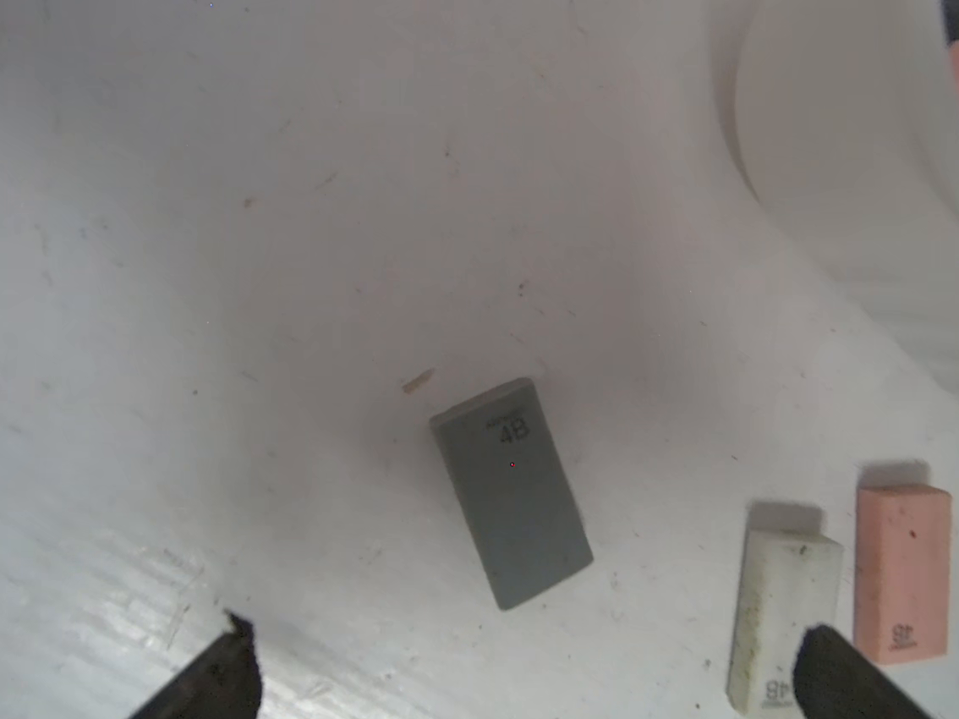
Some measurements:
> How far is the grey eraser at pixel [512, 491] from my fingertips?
Estimated at 38 mm.
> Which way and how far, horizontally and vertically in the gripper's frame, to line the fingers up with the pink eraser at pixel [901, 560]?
You'd move 107 mm right and 37 mm down.
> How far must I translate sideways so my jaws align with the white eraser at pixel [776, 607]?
67 mm right.
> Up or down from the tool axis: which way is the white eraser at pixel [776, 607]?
You'd move down.
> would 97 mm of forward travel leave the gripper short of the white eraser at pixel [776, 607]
No
